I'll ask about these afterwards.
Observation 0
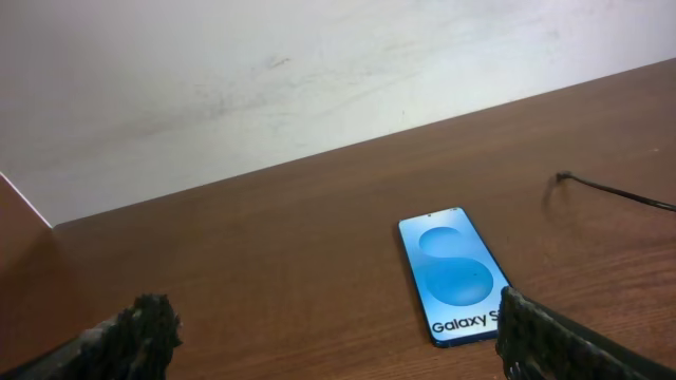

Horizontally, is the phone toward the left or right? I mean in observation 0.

right

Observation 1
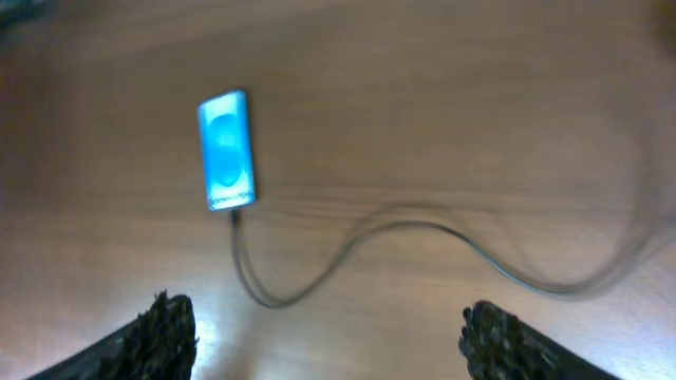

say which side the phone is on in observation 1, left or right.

left

